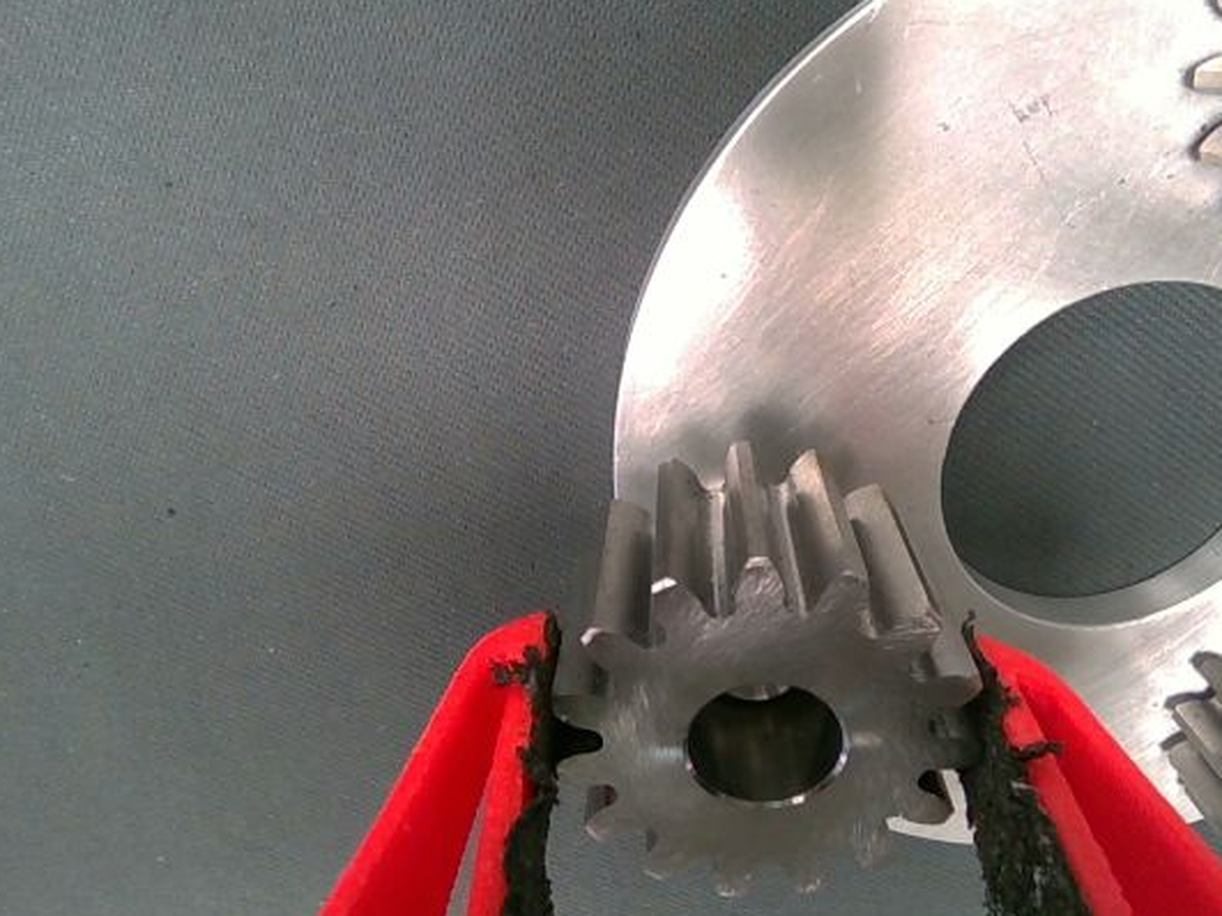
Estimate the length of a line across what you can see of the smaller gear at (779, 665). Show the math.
Actual span ≈ 4.1 cm
Opposite edges: (716, 878), (832, 490)
Apparent span = √((832 - 716)² + (878 - 490)²) = 405 px
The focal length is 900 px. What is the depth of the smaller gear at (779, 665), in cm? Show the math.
Distance from the camera = focal length · actual span / apparent span = 900 · 4.1 / 405 = 9.1 cm
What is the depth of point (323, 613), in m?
0.139
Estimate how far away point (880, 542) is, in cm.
9.1
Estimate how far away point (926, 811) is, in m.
0.089
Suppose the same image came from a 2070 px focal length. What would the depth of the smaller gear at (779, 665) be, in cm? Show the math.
Distance from the camera = focal length · actual span / apparent span = 2070 · 4.1 / 405 = 21.0 cm
